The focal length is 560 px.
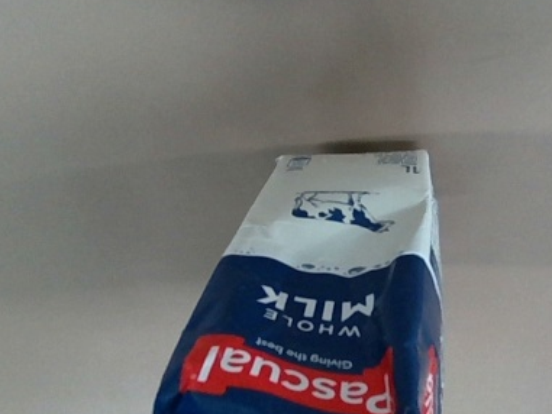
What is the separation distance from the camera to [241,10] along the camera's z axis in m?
0.276

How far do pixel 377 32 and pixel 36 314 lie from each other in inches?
12.27

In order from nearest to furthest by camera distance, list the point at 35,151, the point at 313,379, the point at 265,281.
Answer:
the point at 313,379, the point at 265,281, the point at 35,151

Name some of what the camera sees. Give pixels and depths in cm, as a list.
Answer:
- milk (315, 375): 12.1 cm

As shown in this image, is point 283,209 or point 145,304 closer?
point 283,209

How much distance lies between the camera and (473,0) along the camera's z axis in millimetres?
247

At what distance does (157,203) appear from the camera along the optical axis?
13.52 inches

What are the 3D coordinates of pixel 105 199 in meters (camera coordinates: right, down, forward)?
(-0.101, -0.004, 0.351)

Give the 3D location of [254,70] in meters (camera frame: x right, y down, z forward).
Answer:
(-0.010, -0.067, 0.289)

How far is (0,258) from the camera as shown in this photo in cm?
39.8

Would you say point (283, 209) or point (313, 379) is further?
point (283, 209)

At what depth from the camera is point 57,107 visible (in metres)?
0.327

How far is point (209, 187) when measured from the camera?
329 millimetres

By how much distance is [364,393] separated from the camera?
116mm

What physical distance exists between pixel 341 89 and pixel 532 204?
11.7 cm

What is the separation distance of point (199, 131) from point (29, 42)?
9.5cm

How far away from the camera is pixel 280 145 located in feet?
1.002

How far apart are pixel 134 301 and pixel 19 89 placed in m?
0.148
